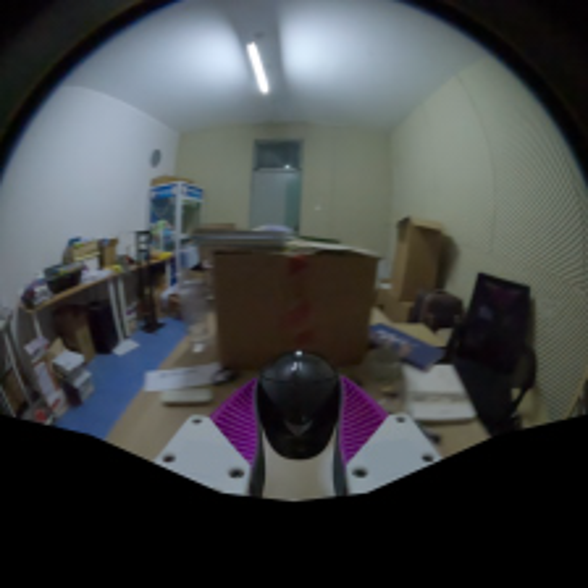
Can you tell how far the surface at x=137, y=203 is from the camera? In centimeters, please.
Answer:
about 270.3 centimeters
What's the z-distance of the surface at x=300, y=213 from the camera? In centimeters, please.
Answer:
about 378.4 centimeters
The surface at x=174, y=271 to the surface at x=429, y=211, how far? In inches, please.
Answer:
about 139.9 inches
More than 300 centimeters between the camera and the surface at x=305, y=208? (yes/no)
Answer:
yes
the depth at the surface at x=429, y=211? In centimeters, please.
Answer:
about 231.9 centimeters
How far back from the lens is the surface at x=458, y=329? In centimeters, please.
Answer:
about 113.8 centimeters
